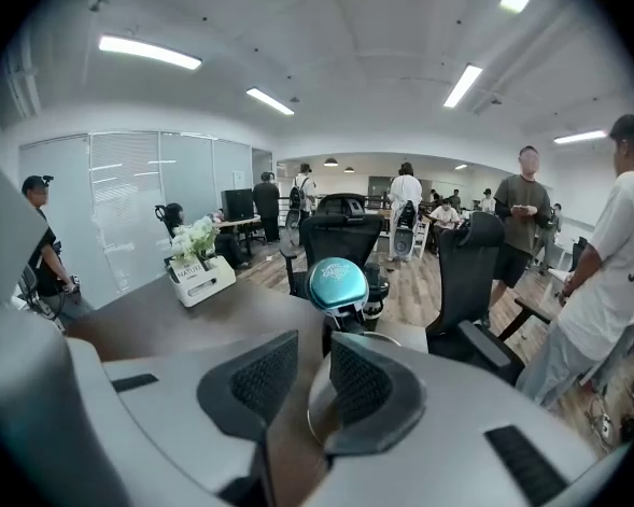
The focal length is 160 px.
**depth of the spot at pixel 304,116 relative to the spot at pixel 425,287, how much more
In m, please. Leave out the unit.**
1.707

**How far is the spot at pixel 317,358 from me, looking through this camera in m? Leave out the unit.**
0.359

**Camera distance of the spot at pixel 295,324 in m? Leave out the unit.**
0.472

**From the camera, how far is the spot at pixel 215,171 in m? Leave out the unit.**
2.905

